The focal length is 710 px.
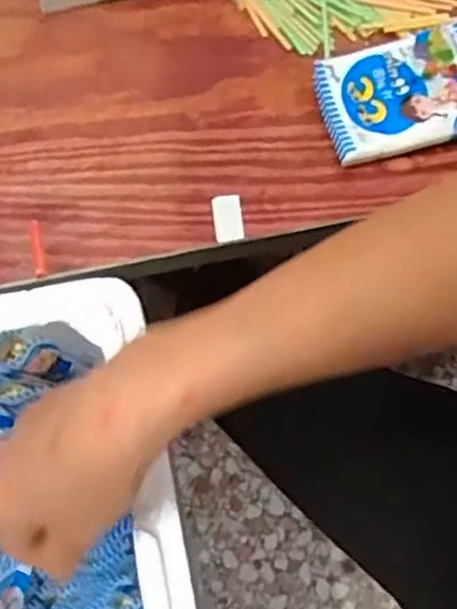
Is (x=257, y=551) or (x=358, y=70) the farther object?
(x=257, y=551)

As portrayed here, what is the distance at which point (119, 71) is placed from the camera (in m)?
0.473

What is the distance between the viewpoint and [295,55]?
1.574 feet

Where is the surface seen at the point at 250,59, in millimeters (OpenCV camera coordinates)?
(15, -168, 478)

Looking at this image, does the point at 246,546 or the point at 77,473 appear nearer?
the point at 77,473

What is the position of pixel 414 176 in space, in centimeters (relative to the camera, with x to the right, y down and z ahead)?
(11.7, -8.1, 45.0)

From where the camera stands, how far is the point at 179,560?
1.221ft

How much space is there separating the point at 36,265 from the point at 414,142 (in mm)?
247

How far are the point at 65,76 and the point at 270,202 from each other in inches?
6.62

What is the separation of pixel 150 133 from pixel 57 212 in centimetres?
8.1

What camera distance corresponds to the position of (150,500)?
0.377 meters

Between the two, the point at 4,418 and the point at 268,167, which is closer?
the point at 4,418

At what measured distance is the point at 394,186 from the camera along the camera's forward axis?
44.8 cm

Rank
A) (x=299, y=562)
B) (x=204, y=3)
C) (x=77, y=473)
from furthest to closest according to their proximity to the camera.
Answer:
1. (x=299, y=562)
2. (x=204, y=3)
3. (x=77, y=473)

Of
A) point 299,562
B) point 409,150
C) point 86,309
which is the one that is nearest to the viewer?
point 86,309

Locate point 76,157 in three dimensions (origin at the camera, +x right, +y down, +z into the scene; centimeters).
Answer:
(-9.9, -9.6, 45.5)

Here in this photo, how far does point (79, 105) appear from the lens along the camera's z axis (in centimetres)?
46.8

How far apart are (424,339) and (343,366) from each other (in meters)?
0.036

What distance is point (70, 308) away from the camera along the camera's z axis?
0.408m

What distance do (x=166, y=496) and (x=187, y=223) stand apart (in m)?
0.164

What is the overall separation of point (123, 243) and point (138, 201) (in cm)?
3.1

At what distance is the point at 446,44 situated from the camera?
1.511 feet

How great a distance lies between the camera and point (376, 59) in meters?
0.457
